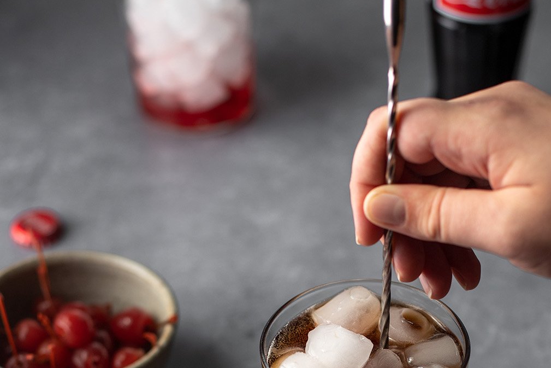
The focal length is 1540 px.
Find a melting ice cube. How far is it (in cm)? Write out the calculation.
Location: (351, 310)
Edge pixels: (312, 314), (379, 308)
Apparent size = √((379 - 312)² + (314 - 308)²) = 67 px
Actual size ≈ 2.9 cm
Depth = focal length · actual size / apparent size = 1540 · 2.9 / 67 = 66.7 cm
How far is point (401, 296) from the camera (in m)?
0.681
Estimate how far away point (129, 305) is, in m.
0.810
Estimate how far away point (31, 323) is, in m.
0.774
